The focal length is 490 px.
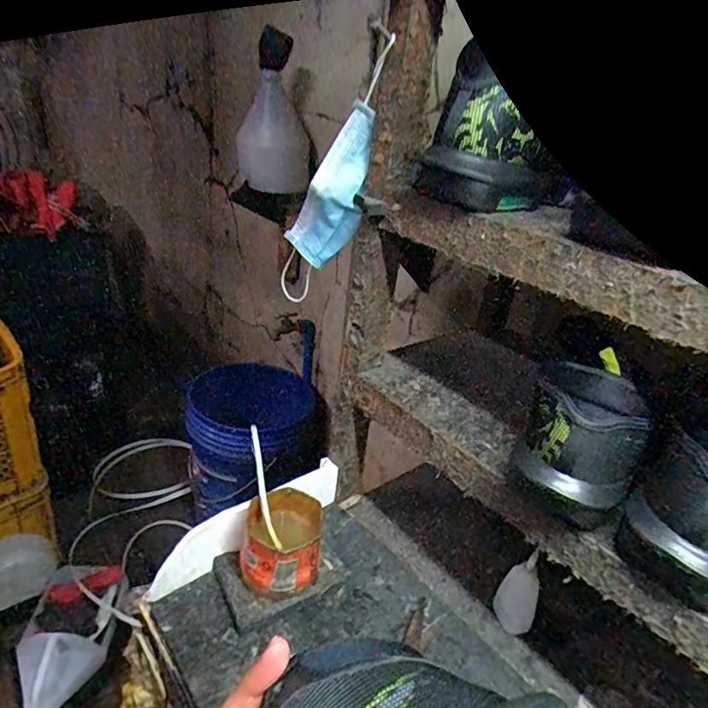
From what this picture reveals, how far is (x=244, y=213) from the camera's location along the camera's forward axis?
1.16 meters

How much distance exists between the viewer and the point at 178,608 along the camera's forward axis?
0.49m

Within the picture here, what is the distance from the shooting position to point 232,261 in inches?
52.85

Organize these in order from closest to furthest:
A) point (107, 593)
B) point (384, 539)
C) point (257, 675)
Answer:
1. point (257, 675)
2. point (384, 539)
3. point (107, 593)

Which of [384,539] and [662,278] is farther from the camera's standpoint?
[384,539]

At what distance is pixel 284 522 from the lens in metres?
0.53

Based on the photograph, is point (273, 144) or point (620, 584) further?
point (273, 144)

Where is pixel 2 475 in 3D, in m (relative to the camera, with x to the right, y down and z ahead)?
(-0.712, 0.247, 0.992)

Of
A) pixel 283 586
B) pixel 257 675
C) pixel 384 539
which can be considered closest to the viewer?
pixel 257 675

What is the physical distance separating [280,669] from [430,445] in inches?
10.94

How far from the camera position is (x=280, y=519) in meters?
0.53

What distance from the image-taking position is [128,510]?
1.20m

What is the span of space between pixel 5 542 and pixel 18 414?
265 mm

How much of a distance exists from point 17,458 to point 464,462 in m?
0.98

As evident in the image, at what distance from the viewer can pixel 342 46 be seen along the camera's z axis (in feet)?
3.08

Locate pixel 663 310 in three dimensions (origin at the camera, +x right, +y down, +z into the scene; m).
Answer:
(0.189, -0.026, 0.300)

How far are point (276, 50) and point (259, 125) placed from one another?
5.32 inches

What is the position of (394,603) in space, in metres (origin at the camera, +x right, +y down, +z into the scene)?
(0.043, 0.263, 0.517)

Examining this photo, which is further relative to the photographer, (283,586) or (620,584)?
(283,586)

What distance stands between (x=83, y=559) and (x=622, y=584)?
1142mm

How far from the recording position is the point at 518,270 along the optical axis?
367mm

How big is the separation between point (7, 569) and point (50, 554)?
0.08 metres

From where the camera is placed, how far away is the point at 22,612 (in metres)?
1.03
